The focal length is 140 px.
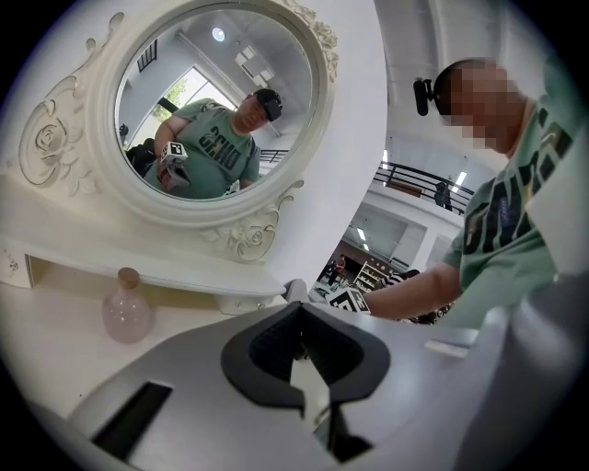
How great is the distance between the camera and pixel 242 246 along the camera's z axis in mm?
377

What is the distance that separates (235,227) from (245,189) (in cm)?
10.3

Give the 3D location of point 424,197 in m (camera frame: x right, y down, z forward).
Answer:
(2.866, -0.837, 2.416)

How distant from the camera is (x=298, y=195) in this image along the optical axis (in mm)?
455

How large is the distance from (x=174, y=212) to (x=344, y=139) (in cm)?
63.5

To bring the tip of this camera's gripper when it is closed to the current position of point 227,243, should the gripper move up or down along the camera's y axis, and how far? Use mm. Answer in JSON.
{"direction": "up", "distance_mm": 30}

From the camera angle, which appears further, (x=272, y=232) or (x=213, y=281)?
(x=272, y=232)

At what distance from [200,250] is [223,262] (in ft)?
0.232

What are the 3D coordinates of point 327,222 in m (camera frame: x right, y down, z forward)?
(0.159, -0.065, 0.716)

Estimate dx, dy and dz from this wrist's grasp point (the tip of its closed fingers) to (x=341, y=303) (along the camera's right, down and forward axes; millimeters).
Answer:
(87, 92, 160)

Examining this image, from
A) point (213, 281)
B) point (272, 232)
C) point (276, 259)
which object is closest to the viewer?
point (213, 281)

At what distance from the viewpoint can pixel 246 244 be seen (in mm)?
383

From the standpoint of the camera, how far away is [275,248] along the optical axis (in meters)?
0.497

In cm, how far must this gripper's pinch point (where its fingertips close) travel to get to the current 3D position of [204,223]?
27.3

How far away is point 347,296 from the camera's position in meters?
0.269

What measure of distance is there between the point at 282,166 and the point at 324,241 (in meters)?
0.529

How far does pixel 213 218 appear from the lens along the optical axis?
281 millimetres

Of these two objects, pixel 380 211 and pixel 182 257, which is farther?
pixel 380 211

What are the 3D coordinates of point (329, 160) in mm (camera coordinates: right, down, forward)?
(128, -287, 493)

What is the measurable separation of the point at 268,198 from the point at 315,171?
8.32 inches

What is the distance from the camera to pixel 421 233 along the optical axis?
236.1 cm

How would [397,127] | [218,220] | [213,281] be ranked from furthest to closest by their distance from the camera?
1. [397,127]
2. [218,220]
3. [213,281]

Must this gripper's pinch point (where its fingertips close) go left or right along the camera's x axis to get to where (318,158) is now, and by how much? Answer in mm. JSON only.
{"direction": "right", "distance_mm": 68}

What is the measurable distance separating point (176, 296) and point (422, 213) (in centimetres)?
337.7

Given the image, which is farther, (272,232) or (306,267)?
(306,267)

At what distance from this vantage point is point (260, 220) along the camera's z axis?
0.392m

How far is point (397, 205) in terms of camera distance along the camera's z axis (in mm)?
2507
